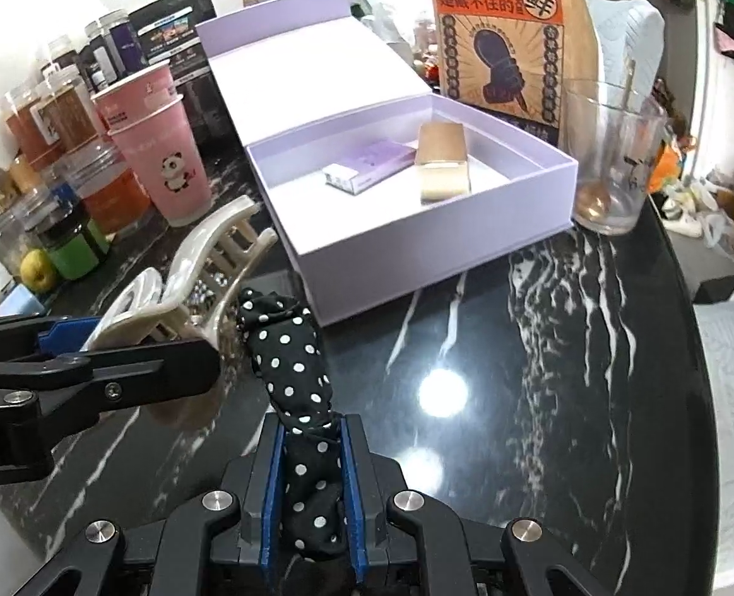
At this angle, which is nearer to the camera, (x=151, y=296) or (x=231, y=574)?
(x=231, y=574)

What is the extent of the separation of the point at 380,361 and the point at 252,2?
78.3cm

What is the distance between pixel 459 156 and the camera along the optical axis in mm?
305

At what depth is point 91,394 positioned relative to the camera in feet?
0.260

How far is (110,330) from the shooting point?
9.8 cm

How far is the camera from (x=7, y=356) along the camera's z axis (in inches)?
4.16

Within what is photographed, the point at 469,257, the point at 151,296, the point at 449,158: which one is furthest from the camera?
the point at 449,158

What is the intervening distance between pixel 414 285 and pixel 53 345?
0.213m

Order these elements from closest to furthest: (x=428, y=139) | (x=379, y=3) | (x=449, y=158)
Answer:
(x=449, y=158)
(x=428, y=139)
(x=379, y=3)

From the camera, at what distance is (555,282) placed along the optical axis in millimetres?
249

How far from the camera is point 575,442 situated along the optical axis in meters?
0.170

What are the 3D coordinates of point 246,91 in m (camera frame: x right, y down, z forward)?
(-0.134, -0.249, 0.398)

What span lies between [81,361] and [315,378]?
0.069 metres

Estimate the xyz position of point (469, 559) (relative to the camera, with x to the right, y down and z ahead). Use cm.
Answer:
(2.1, 4.8, 5.9)

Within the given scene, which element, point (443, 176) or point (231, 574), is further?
point (443, 176)

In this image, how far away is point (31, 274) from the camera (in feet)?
1.076

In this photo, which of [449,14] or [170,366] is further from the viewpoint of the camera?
[449,14]

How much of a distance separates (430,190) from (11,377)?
312 mm

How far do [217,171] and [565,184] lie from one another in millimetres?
427

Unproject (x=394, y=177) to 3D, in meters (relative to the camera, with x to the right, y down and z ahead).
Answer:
(0.029, -0.119, 0.372)

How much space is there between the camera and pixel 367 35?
0.446 meters

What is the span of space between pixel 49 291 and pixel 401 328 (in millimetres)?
426

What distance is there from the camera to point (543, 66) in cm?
28.5
